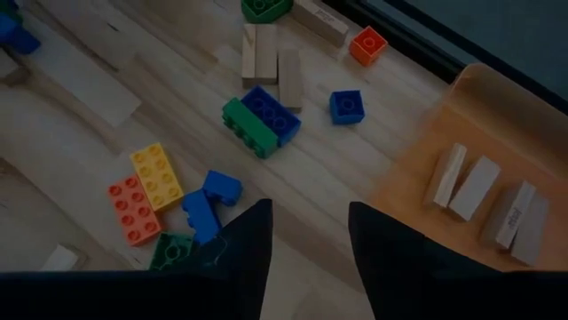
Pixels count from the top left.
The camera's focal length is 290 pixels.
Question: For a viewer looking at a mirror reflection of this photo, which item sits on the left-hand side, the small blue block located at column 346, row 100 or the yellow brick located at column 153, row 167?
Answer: the small blue block

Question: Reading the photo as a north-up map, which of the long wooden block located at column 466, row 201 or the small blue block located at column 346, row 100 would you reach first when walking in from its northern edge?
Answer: the small blue block

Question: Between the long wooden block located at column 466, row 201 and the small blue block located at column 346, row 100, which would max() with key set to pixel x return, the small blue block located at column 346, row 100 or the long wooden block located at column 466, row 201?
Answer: the long wooden block

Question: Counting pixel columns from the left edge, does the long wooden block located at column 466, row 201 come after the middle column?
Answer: yes

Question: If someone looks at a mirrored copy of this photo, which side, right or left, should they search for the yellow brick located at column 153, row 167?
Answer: right

